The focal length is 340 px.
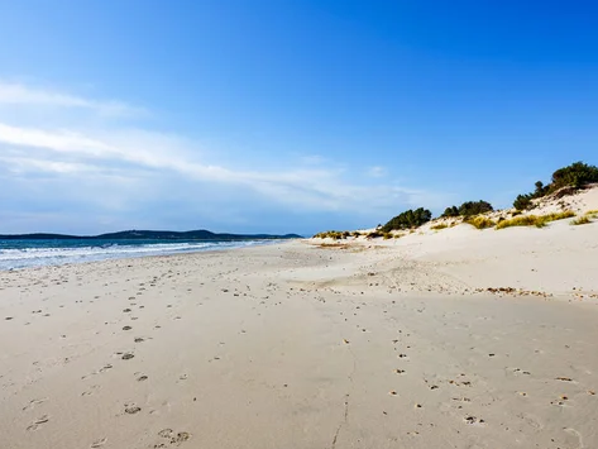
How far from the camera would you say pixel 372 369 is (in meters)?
4.78

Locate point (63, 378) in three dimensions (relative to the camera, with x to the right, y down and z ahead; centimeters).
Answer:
(-316, 210, 463)

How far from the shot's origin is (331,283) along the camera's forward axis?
1280 cm

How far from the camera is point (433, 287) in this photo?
11.5m

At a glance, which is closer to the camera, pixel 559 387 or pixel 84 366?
pixel 559 387

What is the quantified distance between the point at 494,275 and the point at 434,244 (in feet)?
37.6

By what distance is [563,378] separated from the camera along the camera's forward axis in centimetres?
422

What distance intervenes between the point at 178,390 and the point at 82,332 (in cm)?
362

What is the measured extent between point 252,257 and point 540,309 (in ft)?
68.5

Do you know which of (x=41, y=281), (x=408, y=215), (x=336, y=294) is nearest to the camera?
(x=336, y=294)

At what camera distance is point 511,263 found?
556 inches

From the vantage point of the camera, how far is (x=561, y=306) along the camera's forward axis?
8148 mm

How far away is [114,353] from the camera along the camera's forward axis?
557 cm

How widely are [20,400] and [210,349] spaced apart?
2.43 meters

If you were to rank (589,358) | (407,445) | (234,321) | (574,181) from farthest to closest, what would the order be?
(574,181) > (234,321) > (589,358) > (407,445)

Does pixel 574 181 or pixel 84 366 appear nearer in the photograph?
pixel 84 366

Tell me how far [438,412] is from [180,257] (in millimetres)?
25534

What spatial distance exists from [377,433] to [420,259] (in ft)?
54.5

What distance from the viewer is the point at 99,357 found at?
5.41m

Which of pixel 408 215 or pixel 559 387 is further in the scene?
pixel 408 215

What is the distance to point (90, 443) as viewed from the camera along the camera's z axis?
127 inches

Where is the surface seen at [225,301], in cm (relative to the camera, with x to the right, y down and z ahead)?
(-202, 218, 944)

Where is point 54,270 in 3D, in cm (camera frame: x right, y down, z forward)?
(-1258, 243, 1798)
